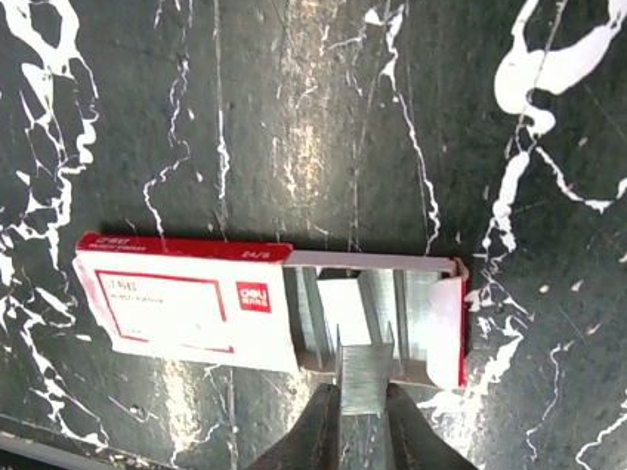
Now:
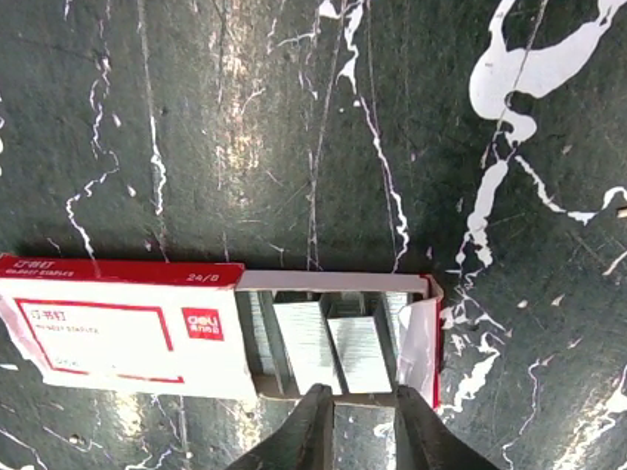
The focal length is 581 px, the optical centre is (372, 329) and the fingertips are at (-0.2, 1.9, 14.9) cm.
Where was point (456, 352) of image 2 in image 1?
[482, 335]
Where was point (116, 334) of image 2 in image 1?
[177, 304]
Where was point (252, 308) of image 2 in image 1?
[297, 284]
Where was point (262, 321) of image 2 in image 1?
[306, 297]
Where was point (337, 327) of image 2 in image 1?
[373, 304]
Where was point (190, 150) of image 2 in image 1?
[250, 140]
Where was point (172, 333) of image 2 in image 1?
[226, 304]
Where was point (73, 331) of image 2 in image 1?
[141, 301]
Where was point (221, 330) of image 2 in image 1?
[269, 303]
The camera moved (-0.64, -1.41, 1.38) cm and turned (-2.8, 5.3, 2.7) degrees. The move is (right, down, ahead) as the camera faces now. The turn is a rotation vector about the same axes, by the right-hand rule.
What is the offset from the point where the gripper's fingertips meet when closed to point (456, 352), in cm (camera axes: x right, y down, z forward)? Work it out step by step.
In image 1: (482, 335)
Lens distortion: small
With the camera's turn undone = (482, 335) rotated by (2.8, -5.3, -2.7) degrees = (427, 303)
Parallax in y = 303 - 352 = -49 px
Pixels from centre = 303 - 329 = -26 px
Depth = (focal length * move down - pixels from centre * move ahead) / parallax = (581 * (-1.41) - (-26) * 1.38) / (-49) = (-819.21 - (-35.88)) / (-49) = -783.33 / (-49) = 16.0 cm
Right of the camera = (x - centre x) * depth / focal length = (456 - 372) * 16.0 / 581 = 2.3 cm
Down from the camera = (y - centre y) * depth / focal length = (352 - 329) * 16.0 / 581 = 0.6 cm
Offset = (right, down, depth) - fingertips = (2.3, 0.6, 16.0) - (-0.2, 1.9, 14.9) = (2.5, -1.3, 1.1) cm
Between the fingers? no
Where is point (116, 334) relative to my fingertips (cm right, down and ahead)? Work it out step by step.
In image 1: (177, 304)
Lens distortion: small
With the camera's turn undone = (177, 304) rotated by (2.8, -5.3, -2.7) degrees = (113, 285)
Parallax in y = 285 - 334 = -49 px
Pixels from centre = 285 - 329 = -44 px
Depth = (focal length * move down - pixels from centre * move ahead) / parallax = (581 * (-1.41) - (-44) * 1.38) / (-49) = (-819.21 - (-60.72)) / (-49) = -758.49 / (-49) = 15.5 cm
Right of the camera = (x - centre x) * depth / focal length = (116 - 372) * 15.5 / 581 = -6.8 cm
Down from the camera = (y - centre y) * depth / focal length = (334 - 329) * 15.5 / 581 = 0.1 cm
Offset = (right, down, depth) - fingertips = (-6.8, 0.1, 15.5) - (-0.2, 1.9, 14.9) = (-6.6, -1.8, 0.6) cm
Between the fingers? no
